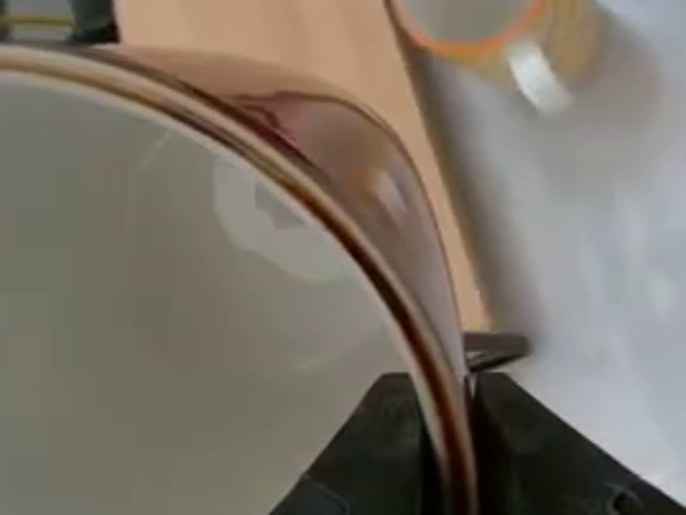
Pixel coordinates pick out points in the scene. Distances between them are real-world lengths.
From pixel <302, 429> to pixel <164, 335> it is 2.9 centimeters.
From pixel <590, 131> to pixel <14, 235> it is 37.7 centimeters.
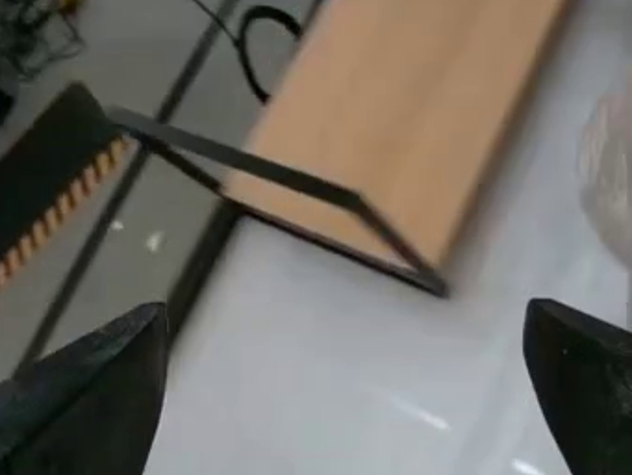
From pixel <63, 102> to pixel <404, 93> it is 202.6 centimeters.
From pixel <575, 448> to pixel <442, 205> it is 31.9 centimeters.
